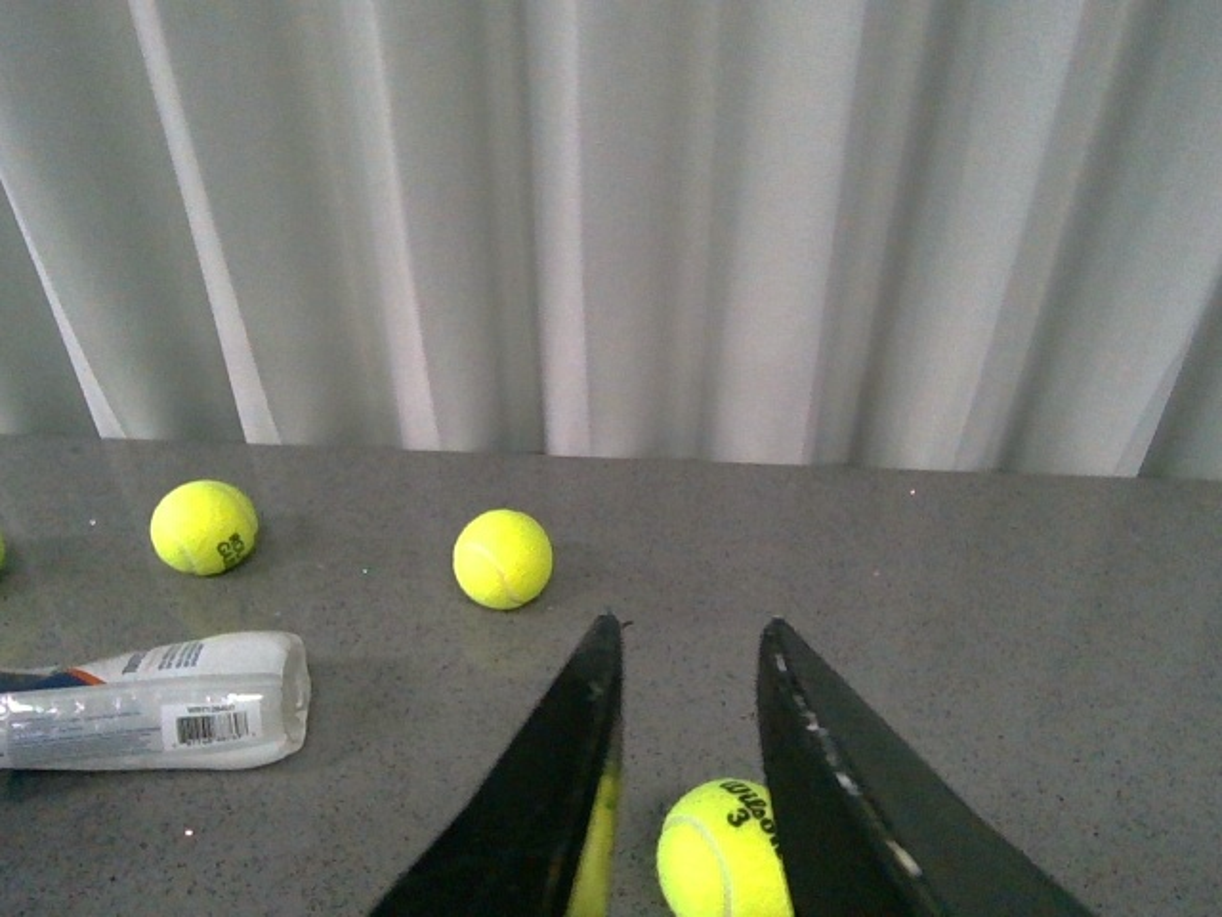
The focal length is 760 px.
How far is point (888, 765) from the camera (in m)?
0.07
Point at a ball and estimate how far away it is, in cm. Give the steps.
Position in the image: (503, 549)
Edge pixels: (468, 594), (538, 524)
Apparent span = √((538 - 468)² + (594 - 524)²) = 99 px
True span ≈ 6.5 cm
Depth = focal length × true span / apparent span = 760 × 6.5 / 99 = 49.9 cm
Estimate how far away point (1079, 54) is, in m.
0.52
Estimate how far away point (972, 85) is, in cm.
55.6
